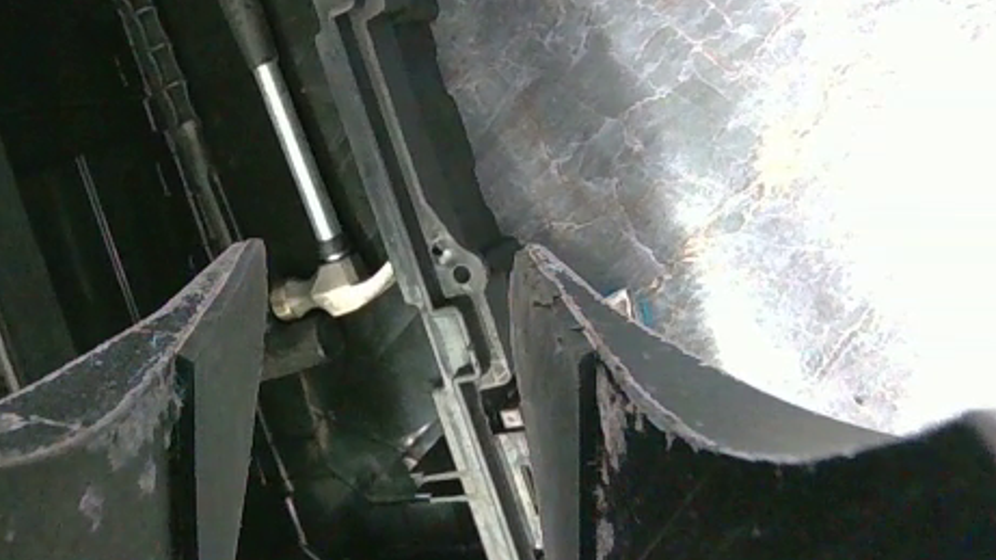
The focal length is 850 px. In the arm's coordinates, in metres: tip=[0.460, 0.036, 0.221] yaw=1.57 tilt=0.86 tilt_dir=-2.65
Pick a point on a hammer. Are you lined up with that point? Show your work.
Hammer: pixel (262, 83)
Going straight down, the gripper lands at: (644, 134)
Gap right in the picture ≈ -0.165 m
Gap up in the picture ≈ 0.017 m
Picture right, in the arm's axes = (cos(yaw), sin(yaw)) = (cos(1.57), sin(1.57)) = (0.001, 1.000)
Picture up, in the arm's axes = (-sin(yaw), cos(yaw)) = (-1.000, 0.001)
Move = gap right × picture right + gap up × picture up = -0.165 × (0.001, 1.000) + 0.017 × (-1.000, 0.001) = (-0.017, -0.165) m
Target = tip + move = (0.460, 0.036) + (-0.017, -0.165) = (0.443, -0.129) m
Distance to move = √((-0.017)² + (-0.165)²) = 0.166 m
Lined up (within 0.02 m)? 0.166 ≥ 0.02, so no
